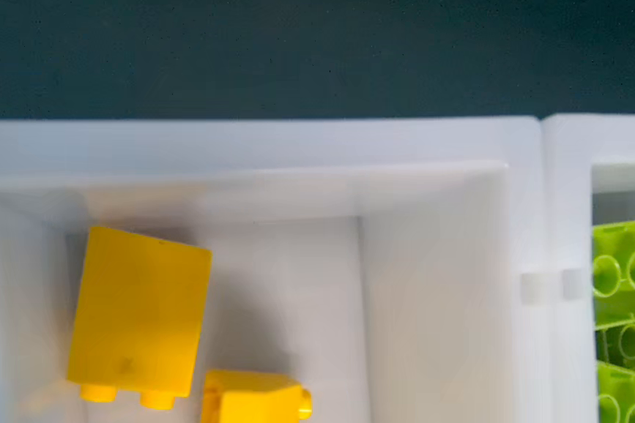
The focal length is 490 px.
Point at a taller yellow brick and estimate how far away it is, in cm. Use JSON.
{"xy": [140, 306], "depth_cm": 13.0}
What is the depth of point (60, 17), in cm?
15.0
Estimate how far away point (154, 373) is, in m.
0.132
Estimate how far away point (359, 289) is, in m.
0.176
